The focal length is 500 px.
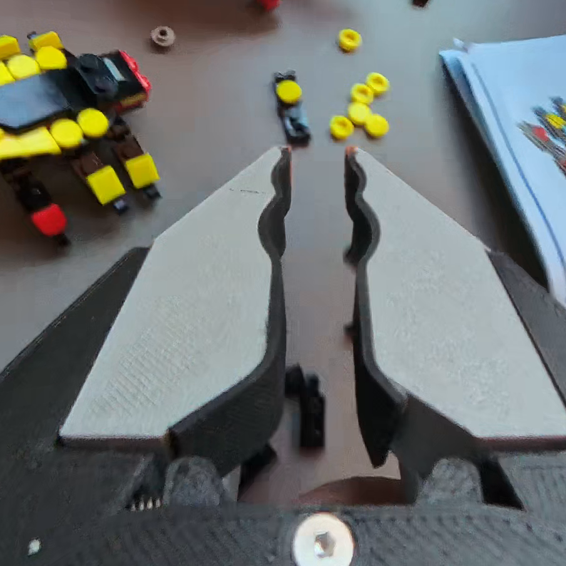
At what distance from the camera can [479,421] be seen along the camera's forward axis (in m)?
0.068

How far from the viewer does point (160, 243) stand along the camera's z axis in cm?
9.9

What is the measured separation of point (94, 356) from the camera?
7.9 cm

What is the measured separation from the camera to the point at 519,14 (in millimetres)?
194

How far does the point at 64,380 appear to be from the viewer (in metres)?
0.076

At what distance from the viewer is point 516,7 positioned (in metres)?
0.195

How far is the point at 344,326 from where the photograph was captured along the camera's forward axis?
0.566ft

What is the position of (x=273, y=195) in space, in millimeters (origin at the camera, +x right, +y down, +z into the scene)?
(-2, -20, 110)

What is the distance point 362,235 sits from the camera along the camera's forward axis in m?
0.110

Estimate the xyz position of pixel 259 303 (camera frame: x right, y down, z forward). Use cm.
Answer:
(-0.3, 0.2, 8.5)

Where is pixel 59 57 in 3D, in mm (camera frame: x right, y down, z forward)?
(-68, -71, 151)

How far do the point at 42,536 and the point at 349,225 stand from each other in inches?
5.31

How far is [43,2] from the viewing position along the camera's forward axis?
0.180 m
